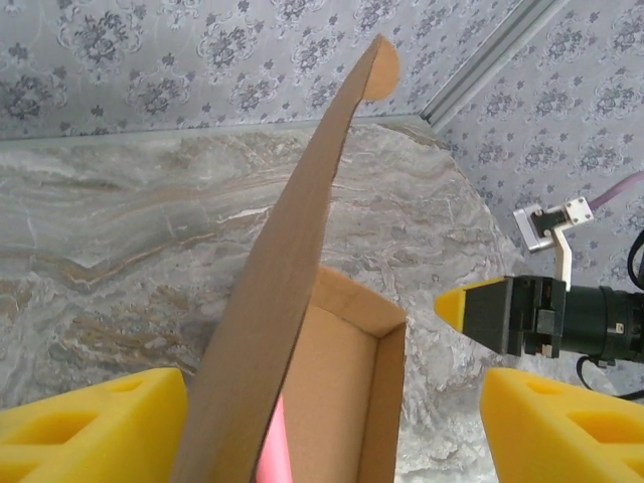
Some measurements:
Which has the larger depth value, point (321,73) or point (48,380)?

point (321,73)

In the actual world, point (300,71) is how far from point (450,196)?

around 13 in

For this image, determine the depth of point (180,216).

around 15 in

how far away is point (450,196) from the camera in this shot

around 26 in

How much farther than point (130,355) is point (71,98) from the camera?

around 2 in

need distance point (180,216) to point (48,380)

around 7 in

In three-dimensional space, how far apart are point (130,355) and point (321,73)?

around 16 in

